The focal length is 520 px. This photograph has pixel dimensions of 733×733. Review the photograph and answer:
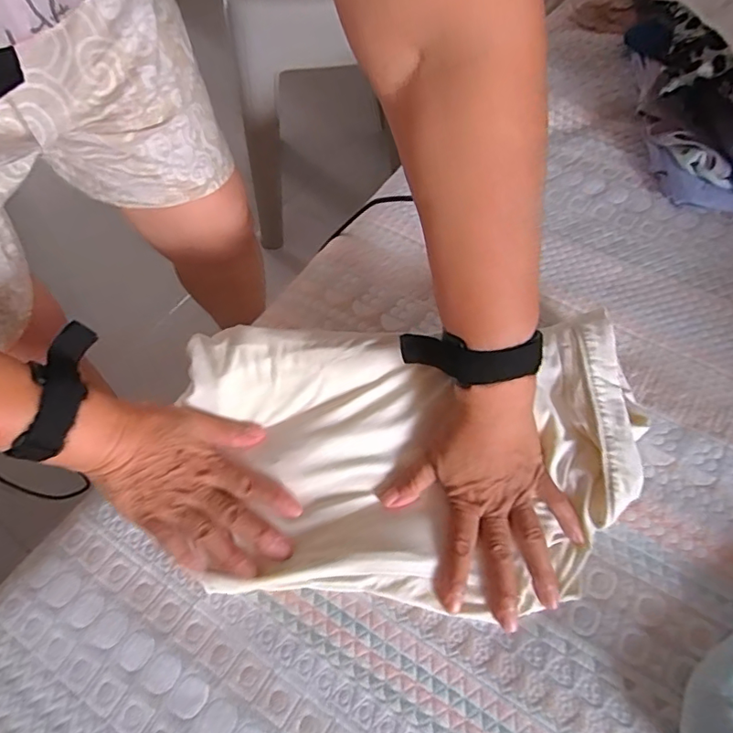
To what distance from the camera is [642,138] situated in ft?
1.795

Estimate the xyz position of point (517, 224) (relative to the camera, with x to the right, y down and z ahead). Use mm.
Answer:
(79, -75, 273)

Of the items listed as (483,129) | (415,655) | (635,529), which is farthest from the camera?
(635,529)

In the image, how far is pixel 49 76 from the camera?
0.382 m

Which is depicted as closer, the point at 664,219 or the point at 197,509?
the point at 197,509

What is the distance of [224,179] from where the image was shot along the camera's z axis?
1.667 feet

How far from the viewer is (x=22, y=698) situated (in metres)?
0.340

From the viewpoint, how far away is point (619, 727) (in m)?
0.323

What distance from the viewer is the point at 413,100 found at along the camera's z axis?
0.816 ft

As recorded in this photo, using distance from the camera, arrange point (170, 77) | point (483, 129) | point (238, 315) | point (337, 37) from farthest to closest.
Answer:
point (337, 37) > point (238, 315) > point (170, 77) > point (483, 129)

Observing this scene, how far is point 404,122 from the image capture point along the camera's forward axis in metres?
0.263

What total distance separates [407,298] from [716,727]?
367 millimetres

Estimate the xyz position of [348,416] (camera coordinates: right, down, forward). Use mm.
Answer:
(-14, 38, 399)

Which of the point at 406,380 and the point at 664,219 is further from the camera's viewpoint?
the point at 664,219

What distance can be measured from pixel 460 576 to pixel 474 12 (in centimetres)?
32.4

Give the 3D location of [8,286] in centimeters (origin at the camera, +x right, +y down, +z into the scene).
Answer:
(-29.7, -6.6, 43.3)

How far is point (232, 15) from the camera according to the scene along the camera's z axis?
748mm

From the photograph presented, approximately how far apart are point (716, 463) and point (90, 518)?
483 mm

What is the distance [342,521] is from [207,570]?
3.95 inches

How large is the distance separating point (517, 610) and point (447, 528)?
0.227 feet

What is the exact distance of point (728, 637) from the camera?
33.7 centimetres

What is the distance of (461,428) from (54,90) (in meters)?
0.388

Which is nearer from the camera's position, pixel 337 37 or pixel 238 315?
pixel 238 315
